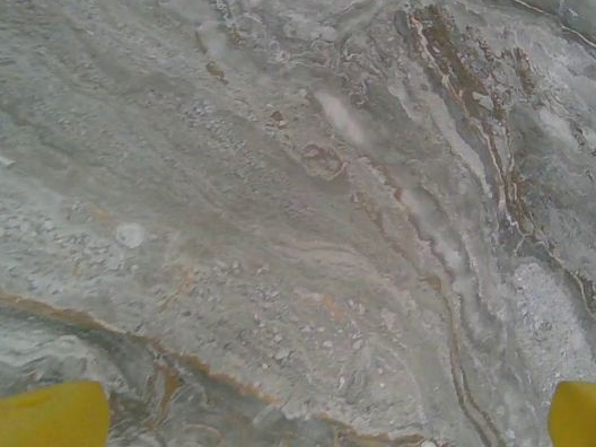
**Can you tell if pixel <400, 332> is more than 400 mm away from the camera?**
No

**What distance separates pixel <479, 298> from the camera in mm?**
239 mm

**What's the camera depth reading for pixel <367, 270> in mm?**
217 mm

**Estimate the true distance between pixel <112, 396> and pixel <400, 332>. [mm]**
133 mm

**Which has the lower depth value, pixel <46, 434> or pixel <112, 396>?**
Pixel <46, 434>

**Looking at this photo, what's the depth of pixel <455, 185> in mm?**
243 mm

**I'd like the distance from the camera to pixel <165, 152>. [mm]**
192 mm

